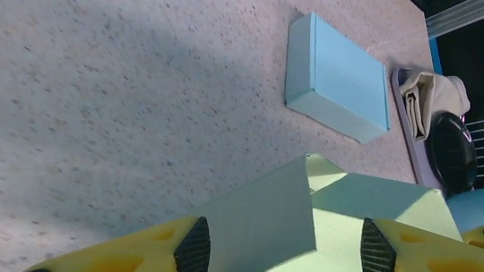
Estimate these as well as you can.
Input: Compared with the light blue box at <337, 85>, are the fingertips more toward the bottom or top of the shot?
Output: Bottom.
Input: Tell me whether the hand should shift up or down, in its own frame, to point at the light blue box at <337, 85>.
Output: Down.
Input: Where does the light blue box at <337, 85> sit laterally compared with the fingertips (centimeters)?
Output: Right by 5.8 centimeters.
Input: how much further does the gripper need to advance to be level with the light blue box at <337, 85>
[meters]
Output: ~0.298 meters.
